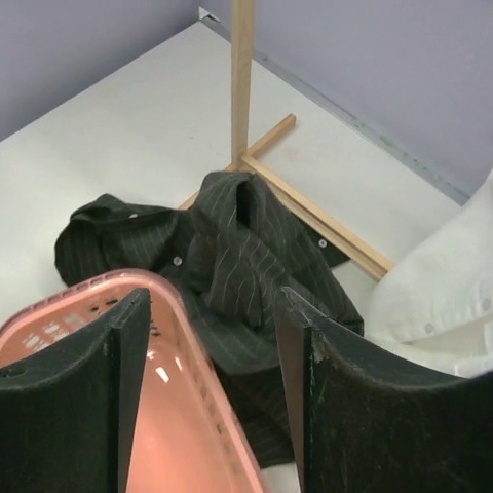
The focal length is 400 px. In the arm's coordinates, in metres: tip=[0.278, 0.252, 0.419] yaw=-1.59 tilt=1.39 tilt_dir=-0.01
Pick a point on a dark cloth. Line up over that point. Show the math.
Dark cloth: at (230, 251)
Where the gripper would land: (226, 395)
Offset right in the picture: about 0.008 m
Offset up in the picture: about 0.075 m
Picture right, in the arm's axes = (cos(yaw), sin(yaw)) = (cos(-1.59), sin(-1.59)) = (-0.019, -1.000)
Picture up, in the arm's axes = (-sin(yaw), cos(yaw)) = (1.000, -0.019)
Move = offset right * picture right + offset up * picture up = 0.008 * (-0.019, -1.000) + 0.075 * (1.000, -0.019) = (0.075, -0.009) m
Goal = tip + move = (0.278, 0.252) + (0.075, -0.009) = (0.353, 0.243) m
Length of the move = sqrt(0.075^2 + (-0.009)^2) = 0.076 m
Lined up before moving (within 0.02 m)? 0.076 >= 0.02, so no
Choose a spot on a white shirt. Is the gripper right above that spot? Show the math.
White shirt: at (453, 310)
Where the gripper would land: (226, 395)
Offset right in the picture: about 0.250 m
Offset up in the picture: about 0.093 m
Picture right, in the arm's axes = (cos(yaw), sin(yaw)) = (cos(-1.59), sin(-1.59)) = (-0.019, -1.000)
Picture up, in the arm's axes = (-sin(yaw), cos(yaw)) = (1.000, -0.019)
Move = offset right * picture right + offset up * picture up = 0.250 * (-0.019, -1.000) + 0.093 * (1.000, -0.019) = (0.088, -0.252) m
Goal = tip + move = (0.278, 0.252) + (0.088, -0.252) = (0.366, 0.000) m
Length of the move = sqrt(0.088^2 + (-0.252)^2) = 0.267 m
Lined up (within 0.02 m)? 0.267 >= 0.02, so no
